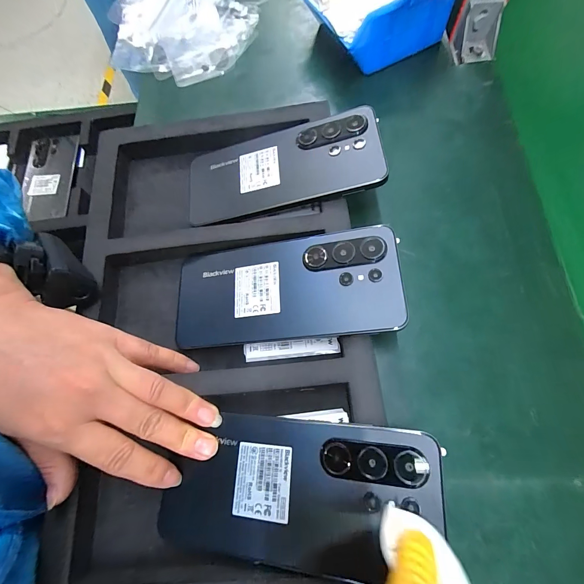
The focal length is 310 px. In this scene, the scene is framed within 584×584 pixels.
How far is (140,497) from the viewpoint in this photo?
21.4cm

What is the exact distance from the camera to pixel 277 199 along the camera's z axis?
25.8 cm

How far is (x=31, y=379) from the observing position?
0.166m

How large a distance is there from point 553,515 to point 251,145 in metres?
0.348

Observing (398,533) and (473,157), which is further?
(473,157)

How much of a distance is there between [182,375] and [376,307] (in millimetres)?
141

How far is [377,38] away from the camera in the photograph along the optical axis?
0.996ft

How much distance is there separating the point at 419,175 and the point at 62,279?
307mm

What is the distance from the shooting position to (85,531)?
197 mm

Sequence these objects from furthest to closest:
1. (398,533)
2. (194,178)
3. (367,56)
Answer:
(367,56) > (194,178) > (398,533)

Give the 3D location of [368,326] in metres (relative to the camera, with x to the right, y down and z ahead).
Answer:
(0.050, 0.022, 0.204)

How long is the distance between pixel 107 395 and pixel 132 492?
8.4 cm

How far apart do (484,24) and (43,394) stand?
1.639 ft

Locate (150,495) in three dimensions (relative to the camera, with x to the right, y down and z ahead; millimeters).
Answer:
(-98, 140, 216)

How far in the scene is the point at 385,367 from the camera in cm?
23.4

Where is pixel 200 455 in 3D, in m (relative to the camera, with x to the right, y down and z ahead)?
(-0.058, 0.104, 0.199)

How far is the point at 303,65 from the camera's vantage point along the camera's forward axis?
0.360m

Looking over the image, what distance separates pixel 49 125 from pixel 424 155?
1.932ft

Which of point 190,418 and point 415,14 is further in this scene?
point 415,14

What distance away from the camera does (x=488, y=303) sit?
245 mm

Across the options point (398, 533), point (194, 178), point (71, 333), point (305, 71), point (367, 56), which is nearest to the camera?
point (398, 533)

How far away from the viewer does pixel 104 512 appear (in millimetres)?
206

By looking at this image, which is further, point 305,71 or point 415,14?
point 305,71
